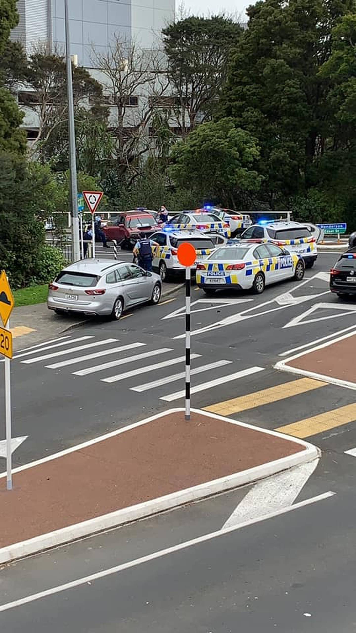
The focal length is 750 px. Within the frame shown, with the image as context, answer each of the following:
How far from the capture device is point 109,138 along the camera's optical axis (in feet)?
172

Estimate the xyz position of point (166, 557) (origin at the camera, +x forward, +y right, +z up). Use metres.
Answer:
(6.59, -0.10, -2.12)

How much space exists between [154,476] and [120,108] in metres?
50.1

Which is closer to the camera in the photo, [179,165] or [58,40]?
[179,165]

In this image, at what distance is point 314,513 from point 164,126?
164 feet

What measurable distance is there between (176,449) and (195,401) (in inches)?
99.4

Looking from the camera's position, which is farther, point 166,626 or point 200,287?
point 200,287

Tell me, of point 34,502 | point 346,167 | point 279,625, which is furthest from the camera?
point 346,167

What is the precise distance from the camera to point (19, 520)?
7.32 meters

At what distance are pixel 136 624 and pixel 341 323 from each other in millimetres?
13414

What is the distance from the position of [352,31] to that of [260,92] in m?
6.53

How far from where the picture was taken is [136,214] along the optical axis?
35250 millimetres

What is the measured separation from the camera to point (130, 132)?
56812mm

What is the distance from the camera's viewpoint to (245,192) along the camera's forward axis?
1768 inches

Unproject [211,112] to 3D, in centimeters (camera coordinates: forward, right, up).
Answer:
(5528, 248, 1499)

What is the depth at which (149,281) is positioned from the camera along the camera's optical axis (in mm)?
20578

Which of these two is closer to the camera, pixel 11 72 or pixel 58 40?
pixel 11 72

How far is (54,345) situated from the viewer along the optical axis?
54.7ft

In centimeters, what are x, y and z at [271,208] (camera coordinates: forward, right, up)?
(4559, 567, 658)

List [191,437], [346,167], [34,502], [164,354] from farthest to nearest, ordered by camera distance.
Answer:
1. [346,167]
2. [164,354]
3. [191,437]
4. [34,502]

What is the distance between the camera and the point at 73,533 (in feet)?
23.2

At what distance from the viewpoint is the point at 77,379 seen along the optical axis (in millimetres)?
13445

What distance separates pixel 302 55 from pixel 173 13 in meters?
30.4
